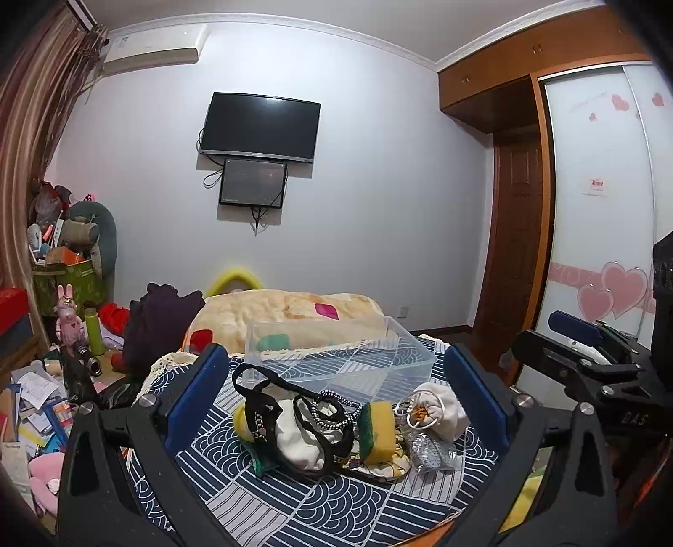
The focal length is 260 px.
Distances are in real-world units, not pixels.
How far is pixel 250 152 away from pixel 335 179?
0.60 m

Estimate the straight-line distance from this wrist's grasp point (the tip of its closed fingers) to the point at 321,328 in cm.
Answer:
32.6

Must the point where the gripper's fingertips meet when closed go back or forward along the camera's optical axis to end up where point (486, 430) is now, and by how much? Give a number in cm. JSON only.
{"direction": "back", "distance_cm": 6.4}

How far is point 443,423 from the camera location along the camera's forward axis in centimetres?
22.6

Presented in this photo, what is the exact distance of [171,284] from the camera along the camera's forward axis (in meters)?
1.45

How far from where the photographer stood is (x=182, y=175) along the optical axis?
1.35m

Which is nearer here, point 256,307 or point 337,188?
point 256,307

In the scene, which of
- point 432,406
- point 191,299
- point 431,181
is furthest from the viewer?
point 431,181

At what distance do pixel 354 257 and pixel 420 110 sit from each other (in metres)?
1.37

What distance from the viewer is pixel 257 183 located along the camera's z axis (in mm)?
1456

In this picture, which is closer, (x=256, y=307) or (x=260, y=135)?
(x=256, y=307)

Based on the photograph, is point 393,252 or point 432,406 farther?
point 393,252

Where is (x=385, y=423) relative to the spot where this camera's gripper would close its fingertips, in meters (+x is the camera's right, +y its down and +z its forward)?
(0.050, 0.122, 0.101)

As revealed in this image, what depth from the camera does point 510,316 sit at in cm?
188.6

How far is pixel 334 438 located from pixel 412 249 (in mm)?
1901

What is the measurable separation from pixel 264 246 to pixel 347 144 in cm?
90.3

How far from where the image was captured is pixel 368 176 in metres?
1.75

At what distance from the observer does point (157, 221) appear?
1.34m

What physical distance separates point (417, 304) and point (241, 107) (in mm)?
2017

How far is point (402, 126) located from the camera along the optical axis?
69.22 inches

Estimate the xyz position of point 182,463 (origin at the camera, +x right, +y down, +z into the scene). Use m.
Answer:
(-0.172, 0.213, 0.190)

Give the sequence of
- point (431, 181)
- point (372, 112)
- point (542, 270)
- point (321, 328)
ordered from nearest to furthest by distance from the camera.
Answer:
point (321, 328), point (542, 270), point (372, 112), point (431, 181)

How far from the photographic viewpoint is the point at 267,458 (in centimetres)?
21.3

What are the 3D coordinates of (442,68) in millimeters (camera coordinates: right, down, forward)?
(972, -1878, 1687)

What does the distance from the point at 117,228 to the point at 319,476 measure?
183.8 centimetres

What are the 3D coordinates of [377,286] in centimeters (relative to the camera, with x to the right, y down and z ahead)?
(30.9, 11.3, 195.7)

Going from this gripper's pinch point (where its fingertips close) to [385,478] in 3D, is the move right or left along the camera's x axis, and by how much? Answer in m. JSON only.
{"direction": "right", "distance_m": 0.050}
